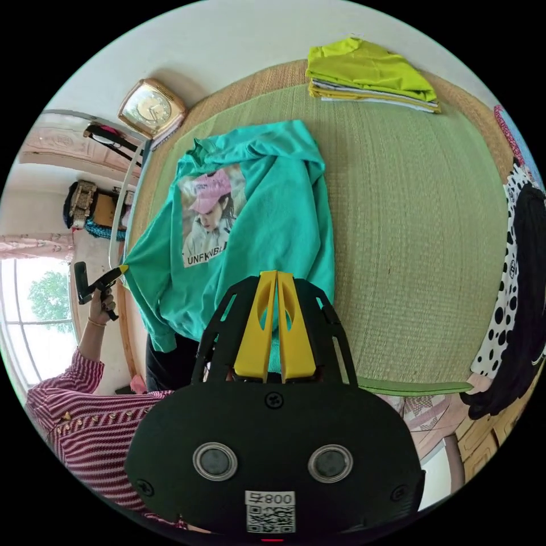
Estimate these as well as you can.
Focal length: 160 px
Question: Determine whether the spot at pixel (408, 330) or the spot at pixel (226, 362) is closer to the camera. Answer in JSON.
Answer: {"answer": "spot at pixel (226, 362)"}

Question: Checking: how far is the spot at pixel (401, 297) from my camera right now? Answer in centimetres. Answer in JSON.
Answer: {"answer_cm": 18.9}

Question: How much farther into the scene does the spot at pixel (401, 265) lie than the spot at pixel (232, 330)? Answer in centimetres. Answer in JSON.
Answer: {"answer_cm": 11.6}

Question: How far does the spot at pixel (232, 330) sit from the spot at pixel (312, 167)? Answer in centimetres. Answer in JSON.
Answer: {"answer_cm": 27.6}

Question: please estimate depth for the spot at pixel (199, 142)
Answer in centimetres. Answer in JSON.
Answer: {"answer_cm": 34.8}

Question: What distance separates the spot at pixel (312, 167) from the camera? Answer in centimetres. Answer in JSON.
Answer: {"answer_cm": 22.8}

